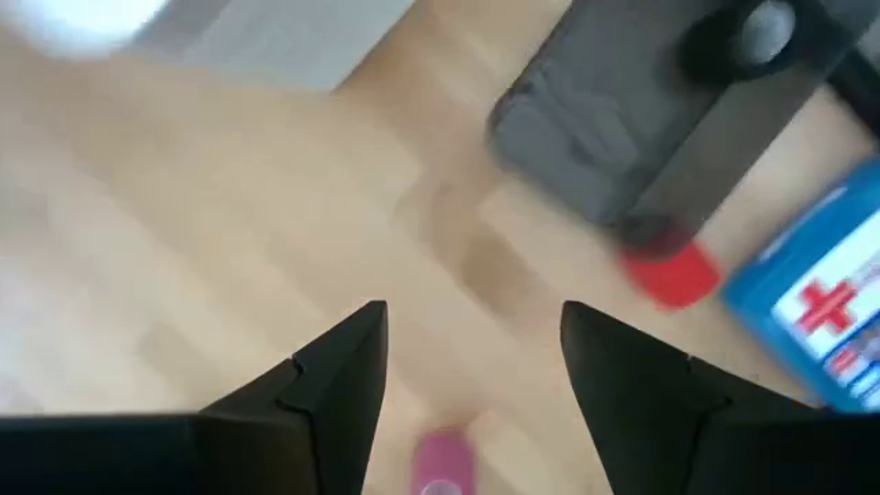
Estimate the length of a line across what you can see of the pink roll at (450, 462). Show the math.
Actual size ≈ 4.7 cm
Edges: (414, 462), (475, 462)
Apparent size = 475 - 414 = 61 px
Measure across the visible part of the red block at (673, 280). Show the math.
Actual size ≈ 3.9 cm
Edges: (669, 255), (679, 310)
Apparent size = √((679 - 669)² + (310 - 255)²) = 56 px
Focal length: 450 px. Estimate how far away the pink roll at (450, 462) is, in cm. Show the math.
Distance = focal length × actual size / apparent size = 450 × 4.7 / 61 = 34.7 cm
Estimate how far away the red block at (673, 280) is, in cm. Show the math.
Distance = focal length × actual size / apparent size = 450 × 3.9 / 56 = 31.3 cm
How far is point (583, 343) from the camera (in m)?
0.094
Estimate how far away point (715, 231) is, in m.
0.337
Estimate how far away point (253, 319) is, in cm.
35.0
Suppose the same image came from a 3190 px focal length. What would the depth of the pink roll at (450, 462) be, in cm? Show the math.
Distance = focal length × actual size / apparent size = 3190 × 4.7 / 61 = 245.8 cm
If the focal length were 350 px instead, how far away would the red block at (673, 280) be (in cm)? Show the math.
Distance = focal length × actual size / apparent size = 350 × 3.9 / 56 = 24.4 cm
